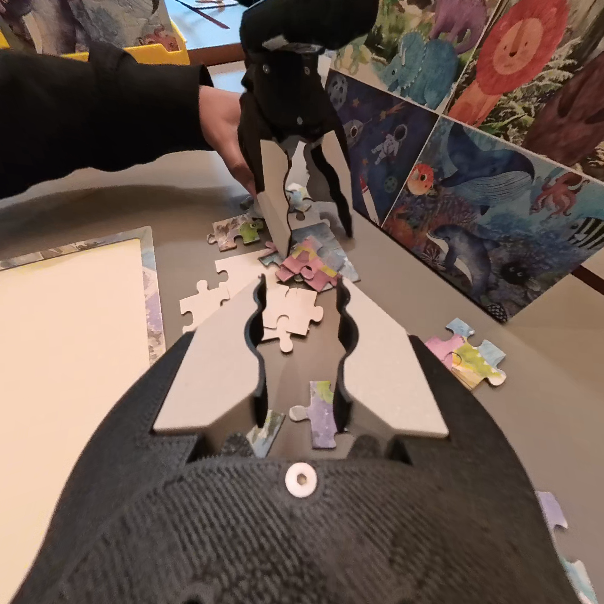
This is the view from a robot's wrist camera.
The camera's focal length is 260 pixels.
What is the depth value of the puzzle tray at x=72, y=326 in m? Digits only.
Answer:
0.226
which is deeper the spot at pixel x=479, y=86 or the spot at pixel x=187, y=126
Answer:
spot at pixel x=187, y=126
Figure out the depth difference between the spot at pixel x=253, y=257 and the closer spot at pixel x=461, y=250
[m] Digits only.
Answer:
0.038
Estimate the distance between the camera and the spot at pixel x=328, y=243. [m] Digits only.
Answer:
0.281
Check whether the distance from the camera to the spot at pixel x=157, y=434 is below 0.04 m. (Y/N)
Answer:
N
